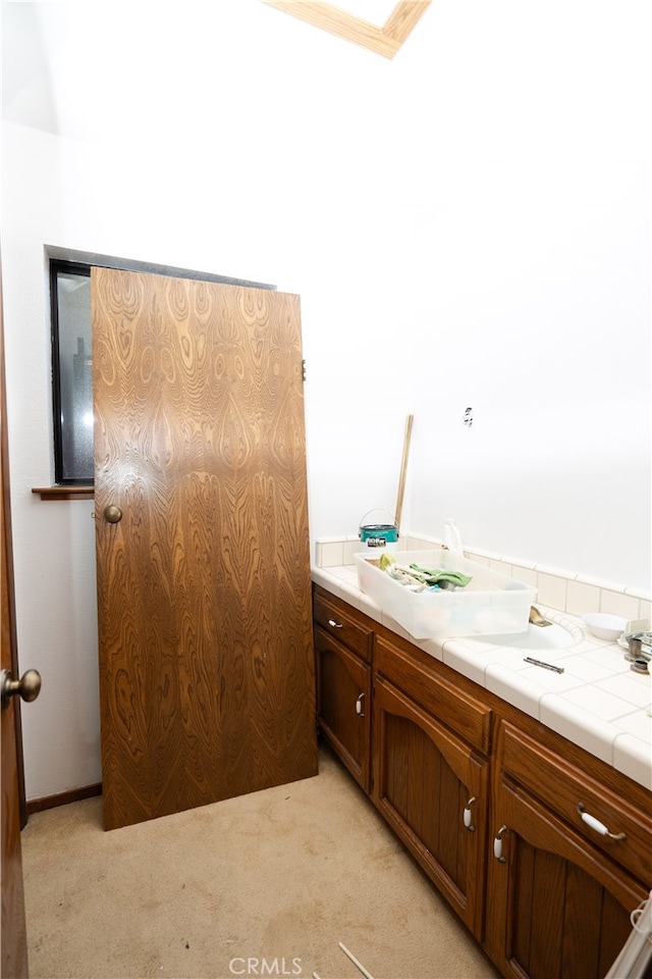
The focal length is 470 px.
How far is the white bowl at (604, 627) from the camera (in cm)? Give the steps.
Edges: (581, 617), (626, 626)
Real span ≈ 13.2 cm
Span in the image = √((626 − 581)² + (626 − 617)²) = 46 px
Depth = focal length × real span / span in the image = 470 × 13.2 / 46 = 134.9 cm
